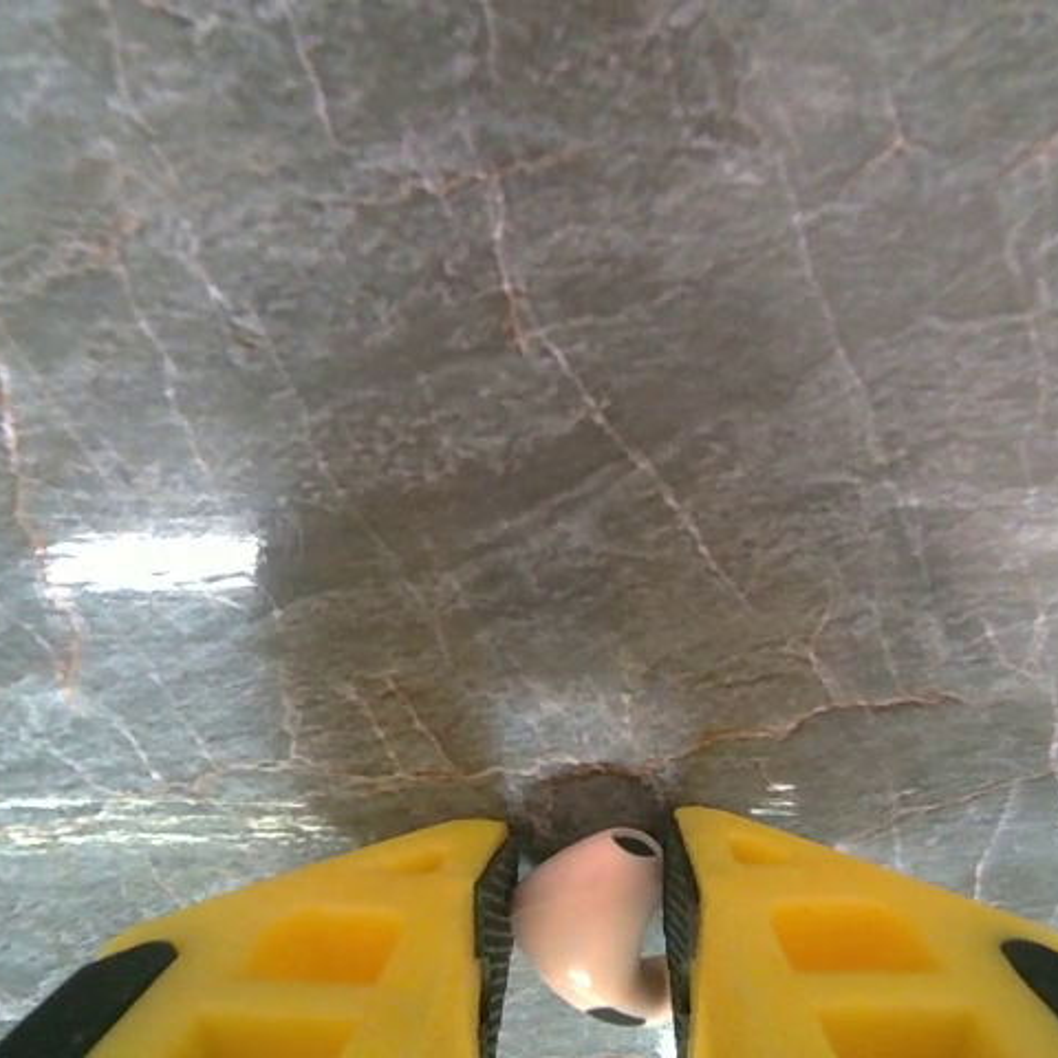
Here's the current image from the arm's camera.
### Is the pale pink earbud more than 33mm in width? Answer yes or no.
No

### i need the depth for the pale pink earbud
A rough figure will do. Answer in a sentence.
The range from the camera to the pale pink earbud is 87mm.

